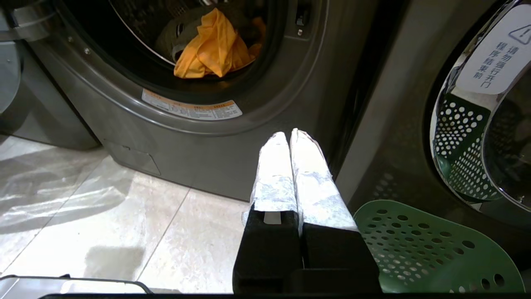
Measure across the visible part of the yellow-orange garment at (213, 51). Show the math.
True span ≈ 12.4 cm
Edges: (192, 39), (241, 67)
Apparent span = sqrt((241 - 192)^2 + (67 - 39)^2) = 56 px
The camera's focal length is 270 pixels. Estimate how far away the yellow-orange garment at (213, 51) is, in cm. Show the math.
Distance = focal length * true span / apparent span = 270 * 12.4 / 56 = 59.8 cm
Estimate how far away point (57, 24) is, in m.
0.52
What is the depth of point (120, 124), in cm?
68.4
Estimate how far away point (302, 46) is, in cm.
43.3
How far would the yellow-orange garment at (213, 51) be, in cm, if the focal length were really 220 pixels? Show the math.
Distance = focal length * true span / apparent span = 220 * 12.4 / 56 = 48.7 cm
